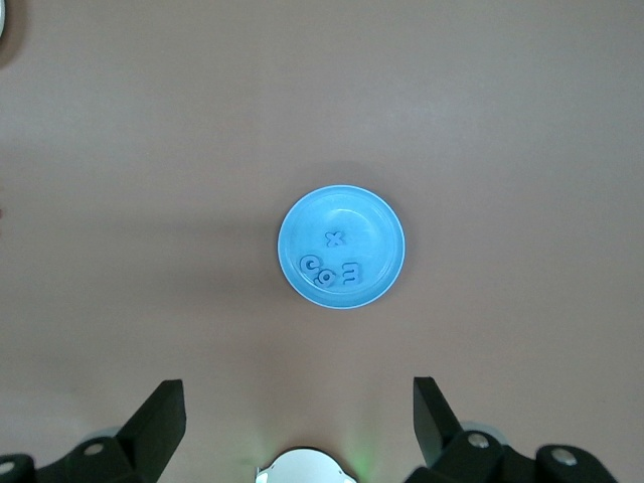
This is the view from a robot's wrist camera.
Query: Let me know the depth of point (399, 332). I need it in inches. Digits only.
Result: 25.7
Query: Please report the distance between the lens and point (253, 231). I need it in inches. Digits only.
Result: 25.0
Query: How far from the camera would you say point (69, 418) is in inches? Digits only.
Result: 29.0
Query: How far is point (481, 104) to point (253, 231) in inches? Digits only.
Result: 15.7
